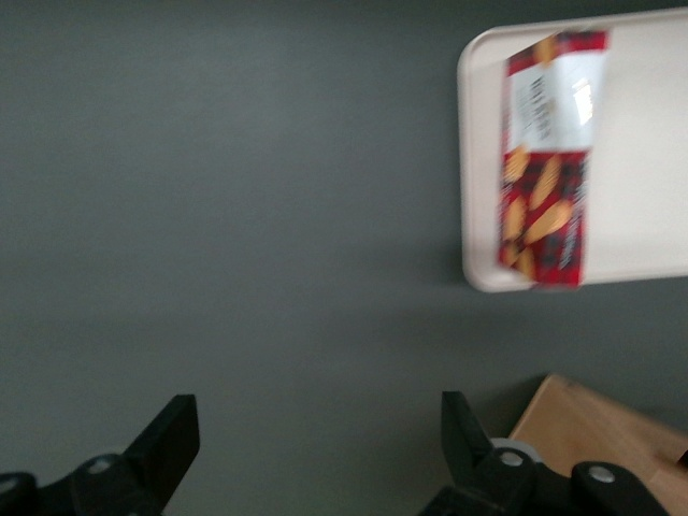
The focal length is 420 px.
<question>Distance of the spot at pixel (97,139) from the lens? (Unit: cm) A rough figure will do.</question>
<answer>44 centimeters.</answer>
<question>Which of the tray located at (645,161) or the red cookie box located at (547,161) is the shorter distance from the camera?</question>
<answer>The red cookie box.</answer>
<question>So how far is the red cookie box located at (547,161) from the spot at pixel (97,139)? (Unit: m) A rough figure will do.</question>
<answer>0.45 meters.</answer>
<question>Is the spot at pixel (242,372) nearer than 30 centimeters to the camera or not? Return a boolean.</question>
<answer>False</answer>
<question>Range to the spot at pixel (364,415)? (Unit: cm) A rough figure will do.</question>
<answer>51 centimeters.</answer>
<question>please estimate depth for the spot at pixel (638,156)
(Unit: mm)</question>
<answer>435 millimeters.</answer>
